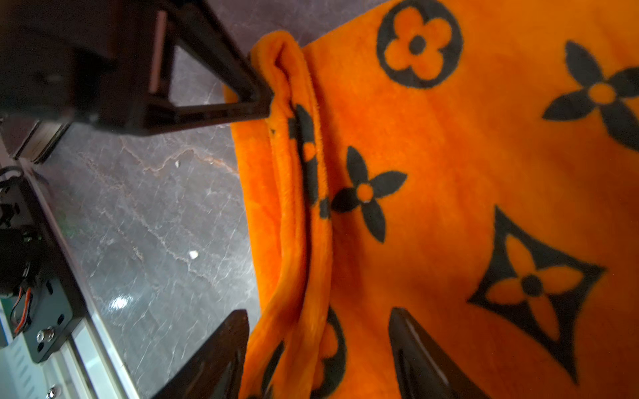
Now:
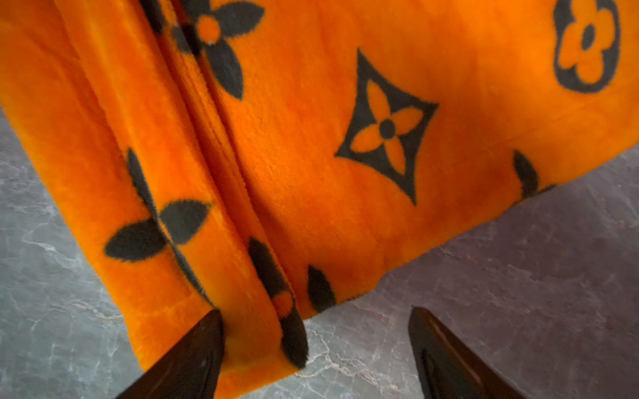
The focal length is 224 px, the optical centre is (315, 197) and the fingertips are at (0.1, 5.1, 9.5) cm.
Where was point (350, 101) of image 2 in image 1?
[486, 252]
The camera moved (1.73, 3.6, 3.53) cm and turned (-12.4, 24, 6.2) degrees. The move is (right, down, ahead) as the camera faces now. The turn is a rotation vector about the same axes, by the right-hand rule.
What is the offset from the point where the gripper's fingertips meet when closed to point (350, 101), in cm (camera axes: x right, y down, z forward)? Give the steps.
Same point in image 1: (486, 252)
Lens distortion: small, but non-square pixels can throw off triangulation
Depth by eye ≈ 11.3 cm
Right of the camera ≈ 1.8 cm
Down from the camera ≈ -4.5 cm
Offset = (right, down, depth) - fingertips = (1.8, -4.5, 11.3) - (0.1, 5.1, 9.5) = (1.7, -9.6, 1.8) cm
Between the fingers? no
